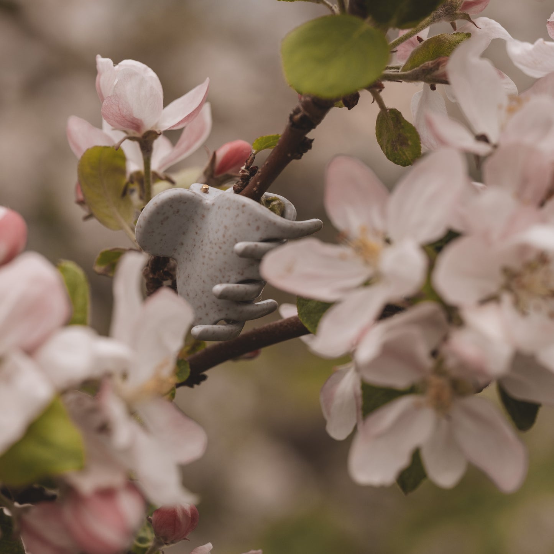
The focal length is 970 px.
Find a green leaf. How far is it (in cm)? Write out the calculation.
Location: (334, 56)
Endpoints: (283, 63), (388, 48)
Apparent span = √((388 − 283)² + (63 − 48)²) = 106 px
True span ≈ 2.3 cm
Depth = focal length × true span / apparent span = 970 × 2.3 / 106 = 21.0 cm
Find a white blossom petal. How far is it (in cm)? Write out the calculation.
Location: (315, 269)
Endpoints: (260, 266), (372, 273)
Apparent span = √((372 − 260)² + (273 − 266)²) = 112 px
True span ≈ 2.2 cm
Depth = focal length × true span / apparent span = 970 × 2.2 / 112 = 19.1 cm
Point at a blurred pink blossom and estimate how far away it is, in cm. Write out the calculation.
Location: (142, 98)
Endpoints: (96, 83), (196, 115)
Apparent span = √((196 − 96)² + (115 − 83)²) = 105 px
True span ≈ 2.8 cm
Depth = focal length × true span / apparent span = 970 × 2.8 / 105 = 25.9 cm
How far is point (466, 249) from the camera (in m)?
0.177
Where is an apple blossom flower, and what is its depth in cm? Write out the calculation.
Location: (148, 387)
Endpoints: (135, 252), (159, 505)
Apparent span = √((159 − 135)² + (505 − 252)²) = 254 px
True span ≈ 4.9 cm
Depth = focal length × true span / apparent span = 970 × 4.9 / 254 = 18.7 cm
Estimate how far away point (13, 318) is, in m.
0.175
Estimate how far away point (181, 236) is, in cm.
24.3
